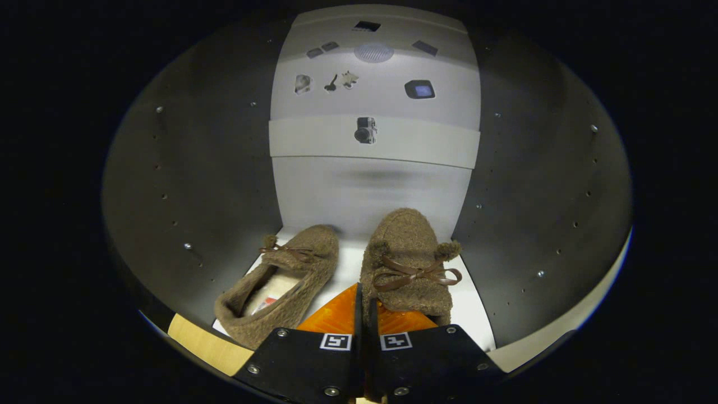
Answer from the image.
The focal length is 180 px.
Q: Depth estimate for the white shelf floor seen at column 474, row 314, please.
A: 16.6cm.
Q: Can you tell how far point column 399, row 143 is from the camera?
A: 25.2cm.
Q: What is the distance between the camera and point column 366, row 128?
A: 24.6cm.
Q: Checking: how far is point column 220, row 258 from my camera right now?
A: 16.9cm.
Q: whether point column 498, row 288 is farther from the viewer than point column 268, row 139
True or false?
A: False.
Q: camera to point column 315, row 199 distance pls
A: 30.8cm.
